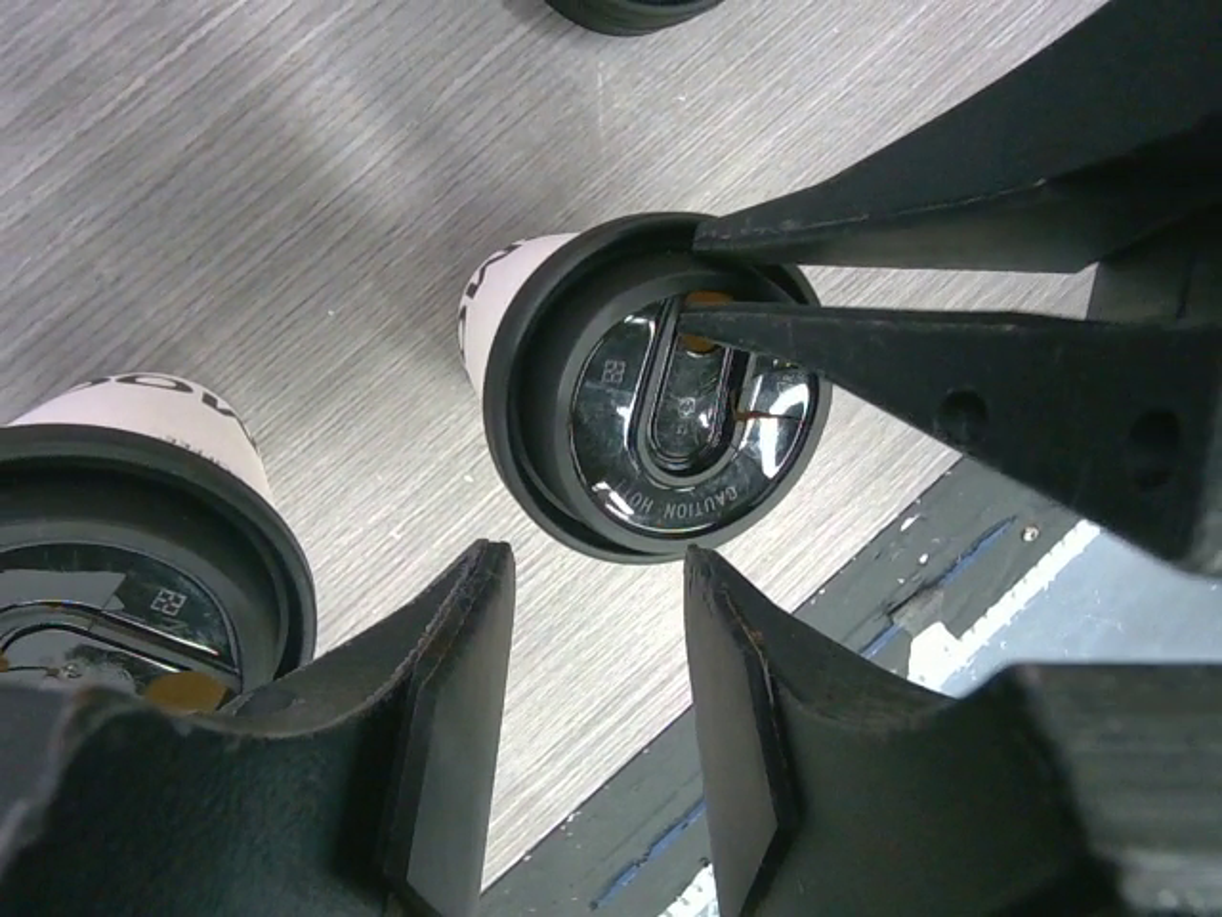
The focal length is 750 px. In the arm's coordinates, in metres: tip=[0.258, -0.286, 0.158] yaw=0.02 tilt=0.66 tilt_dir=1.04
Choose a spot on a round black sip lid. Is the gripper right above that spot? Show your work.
Round black sip lid: at (646, 440)
Going straight down, the gripper lands at: (550, 505)
Gap right in the image: about 0.020 m
Gap up in the image: about 0.016 m
Image right, in the arm's axes = (cos(yaw), sin(yaw)) = (cos(0.02), sin(0.02)) = (1.000, 0.020)
Image up, in the arm's axes = (-sin(yaw), cos(yaw)) = (-0.020, 1.000)
Move = gap right * image right + gap up * image up = 0.020 * (1.000, 0.020) + 0.016 * (-0.020, 1.000) = (0.020, 0.016) m
Target = tip + move = (0.258, -0.286) + (0.020, 0.016) = (0.278, -0.270) m
Length of the move = sqrt(0.020^2 + 0.016^2) = 0.026 m
Lined up (within 0.02 m)? 0.026 >= 0.02, so no
